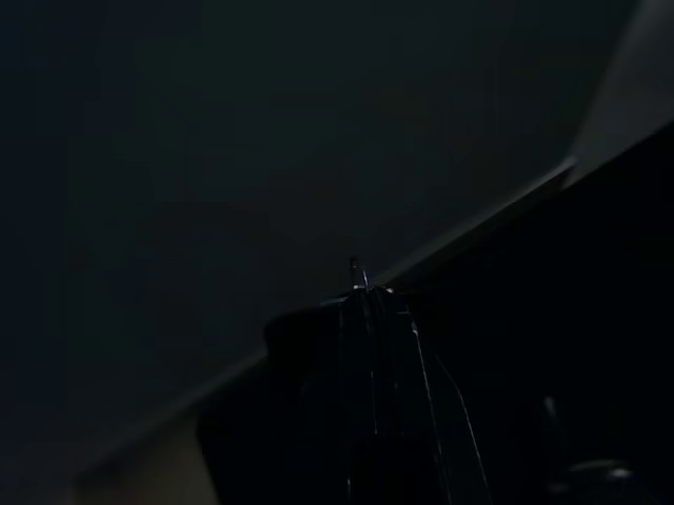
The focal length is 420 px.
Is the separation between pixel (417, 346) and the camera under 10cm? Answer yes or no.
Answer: Yes.
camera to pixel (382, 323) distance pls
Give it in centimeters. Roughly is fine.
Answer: 8cm.
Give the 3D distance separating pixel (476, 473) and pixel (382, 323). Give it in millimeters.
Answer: 27mm.
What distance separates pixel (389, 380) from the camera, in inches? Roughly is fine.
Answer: 3in.
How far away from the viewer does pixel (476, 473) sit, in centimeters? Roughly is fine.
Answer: 6cm.
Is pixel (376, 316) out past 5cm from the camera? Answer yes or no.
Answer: Yes.
